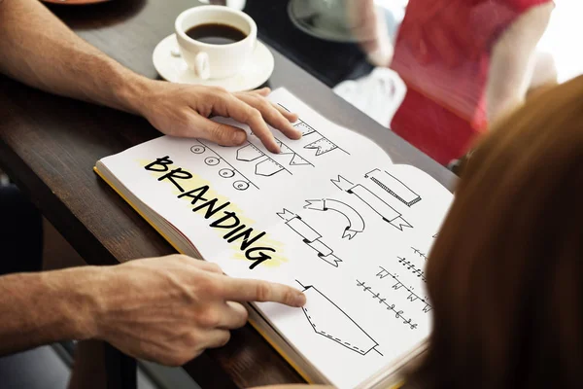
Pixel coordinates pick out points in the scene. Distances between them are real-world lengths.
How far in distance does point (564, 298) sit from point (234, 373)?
1.21 feet

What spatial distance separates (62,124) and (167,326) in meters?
0.37

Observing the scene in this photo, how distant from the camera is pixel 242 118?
2.73 feet

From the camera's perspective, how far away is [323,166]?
0.80 meters

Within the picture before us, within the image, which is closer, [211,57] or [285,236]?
[285,236]

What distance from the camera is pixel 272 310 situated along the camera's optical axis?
628 mm

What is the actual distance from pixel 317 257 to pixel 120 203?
0.84 feet

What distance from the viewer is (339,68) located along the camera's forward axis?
6.04 feet

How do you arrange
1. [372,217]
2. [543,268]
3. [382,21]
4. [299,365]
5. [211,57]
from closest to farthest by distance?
[543,268]
[299,365]
[372,217]
[211,57]
[382,21]

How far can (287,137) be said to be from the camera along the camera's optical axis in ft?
2.79

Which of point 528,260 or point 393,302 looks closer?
point 528,260

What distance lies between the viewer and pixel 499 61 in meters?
1.28

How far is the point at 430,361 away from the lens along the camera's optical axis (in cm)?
41

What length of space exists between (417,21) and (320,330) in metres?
1.03

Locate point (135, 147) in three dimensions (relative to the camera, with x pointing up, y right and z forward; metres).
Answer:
(0.06, -0.21, 0.81)

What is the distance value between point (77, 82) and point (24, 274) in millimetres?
308

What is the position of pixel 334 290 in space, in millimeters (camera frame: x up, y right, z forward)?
(-102, 46, 650)

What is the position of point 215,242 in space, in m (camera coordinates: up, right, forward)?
(-0.05, -0.09, 0.69)

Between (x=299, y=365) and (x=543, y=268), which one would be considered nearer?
(x=543, y=268)

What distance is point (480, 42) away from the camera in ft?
4.32

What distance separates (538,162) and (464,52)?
111 cm

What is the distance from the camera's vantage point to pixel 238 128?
832mm

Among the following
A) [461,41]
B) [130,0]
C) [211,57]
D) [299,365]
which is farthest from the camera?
[461,41]
